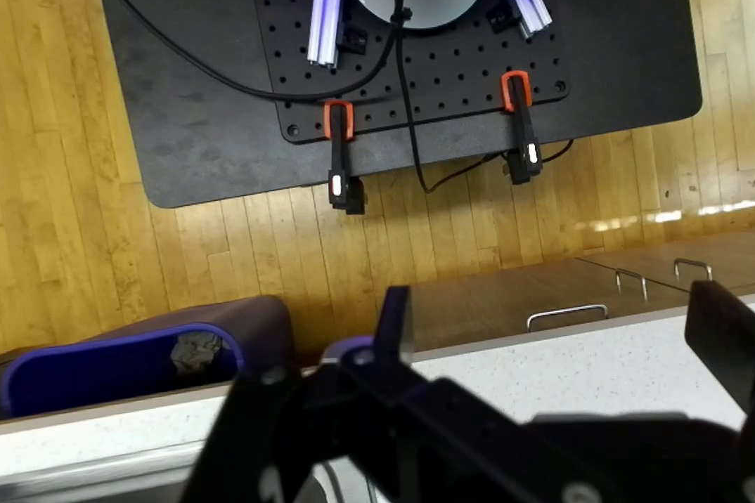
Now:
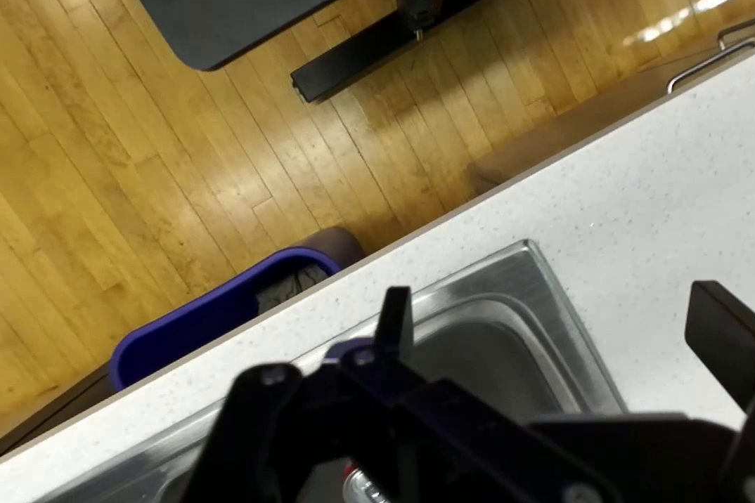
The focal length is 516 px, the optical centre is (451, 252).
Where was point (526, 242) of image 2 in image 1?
hidden
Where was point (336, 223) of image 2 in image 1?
[276, 293]
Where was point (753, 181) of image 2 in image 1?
hidden
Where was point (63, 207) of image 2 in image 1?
[40, 197]
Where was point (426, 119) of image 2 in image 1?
[388, 231]
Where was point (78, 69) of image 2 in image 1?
[106, 90]
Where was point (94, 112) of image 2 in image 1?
[104, 129]
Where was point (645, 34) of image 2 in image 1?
[596, 225]
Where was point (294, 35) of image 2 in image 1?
hidden
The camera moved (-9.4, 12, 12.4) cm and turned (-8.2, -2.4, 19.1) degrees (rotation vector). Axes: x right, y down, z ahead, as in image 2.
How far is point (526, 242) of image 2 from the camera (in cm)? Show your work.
In image 1: hidden, so can't triangulate
Estimated depth ≈ 41.7 cm
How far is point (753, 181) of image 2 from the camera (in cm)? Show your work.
In image 1: hidden, so can't triangulate
Estimated depth ≈ 42.7 cm
